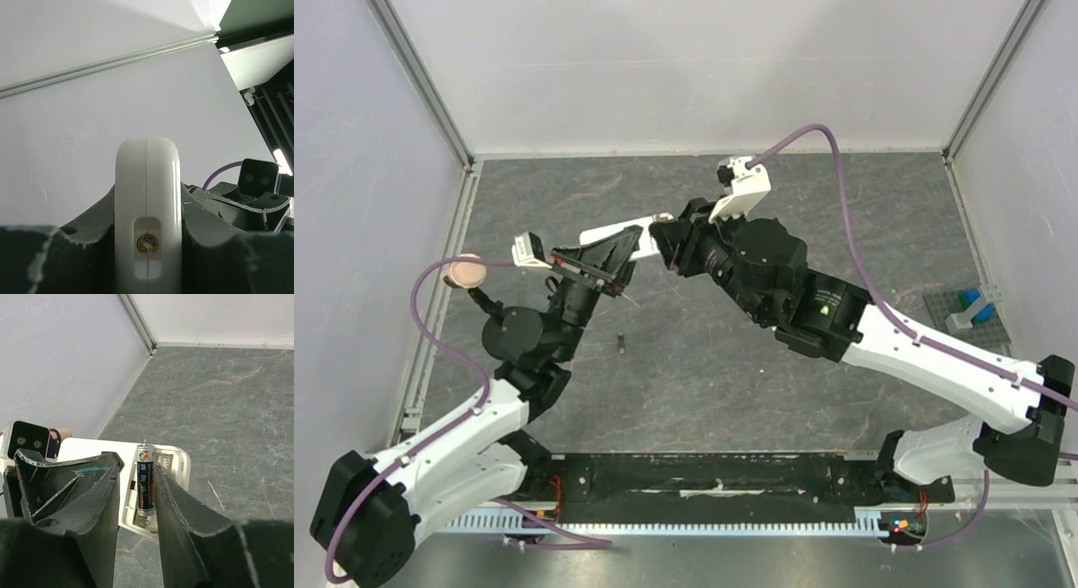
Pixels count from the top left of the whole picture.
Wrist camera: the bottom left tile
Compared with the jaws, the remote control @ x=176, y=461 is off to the right.
